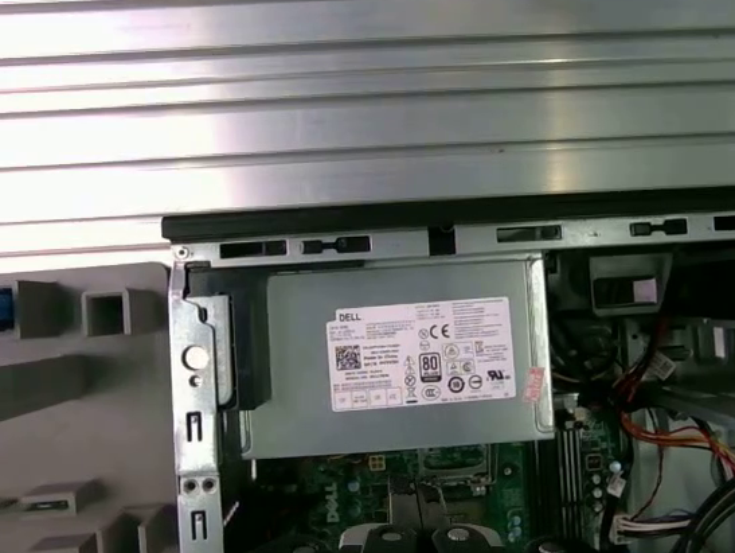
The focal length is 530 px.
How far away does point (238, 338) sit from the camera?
21.1cm

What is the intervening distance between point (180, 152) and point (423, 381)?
0.868ft

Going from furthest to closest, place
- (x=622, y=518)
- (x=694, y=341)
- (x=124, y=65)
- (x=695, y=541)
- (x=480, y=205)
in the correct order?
(x=124, y=65), (x=694, y=341), (x=622, y=518), (x=695, y=541), (x=480, y=205)

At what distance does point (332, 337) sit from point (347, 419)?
3.5 cm

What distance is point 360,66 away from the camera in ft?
1.28

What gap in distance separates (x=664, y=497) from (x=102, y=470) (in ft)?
1.26

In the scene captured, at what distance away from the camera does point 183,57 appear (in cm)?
39.0

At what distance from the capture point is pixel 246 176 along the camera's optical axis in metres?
0.39

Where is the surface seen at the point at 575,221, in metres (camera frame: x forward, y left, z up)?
(0.214, -0.085, 0.022)

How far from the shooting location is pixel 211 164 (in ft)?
1.27

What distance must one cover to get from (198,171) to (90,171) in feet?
0.25

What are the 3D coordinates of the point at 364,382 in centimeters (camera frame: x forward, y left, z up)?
(22.1, 0.1, -4.4)

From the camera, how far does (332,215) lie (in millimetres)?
214

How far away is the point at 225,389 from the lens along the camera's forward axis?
0.21m

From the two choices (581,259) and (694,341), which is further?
(694,341)

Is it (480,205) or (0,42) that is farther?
(0,42)

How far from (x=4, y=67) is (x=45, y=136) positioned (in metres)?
0.06

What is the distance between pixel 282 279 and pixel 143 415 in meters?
0.21

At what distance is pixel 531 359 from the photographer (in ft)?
0.72

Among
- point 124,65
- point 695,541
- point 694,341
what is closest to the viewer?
point 695,541

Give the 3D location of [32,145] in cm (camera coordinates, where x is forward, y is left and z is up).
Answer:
(38.8, 24.0, 9.4)

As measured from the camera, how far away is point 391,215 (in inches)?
8.41
